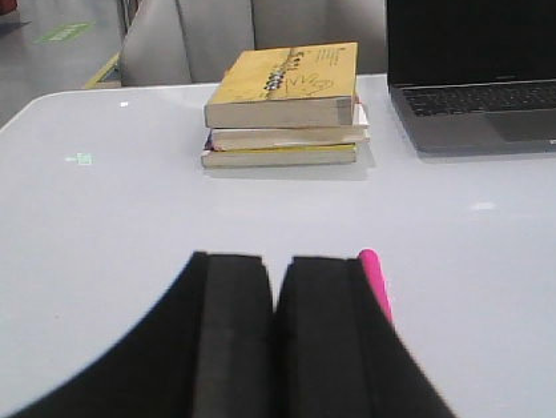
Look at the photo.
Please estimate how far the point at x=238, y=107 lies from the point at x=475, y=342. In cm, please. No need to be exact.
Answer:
Approximately 33 cm.
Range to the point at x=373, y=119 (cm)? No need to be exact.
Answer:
Approximately 74 cm.
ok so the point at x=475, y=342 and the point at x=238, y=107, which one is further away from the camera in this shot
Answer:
The point at x=238, y=107.
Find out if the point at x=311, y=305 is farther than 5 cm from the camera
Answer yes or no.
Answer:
Yes.
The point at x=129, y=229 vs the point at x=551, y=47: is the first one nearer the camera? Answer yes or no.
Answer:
Yes.
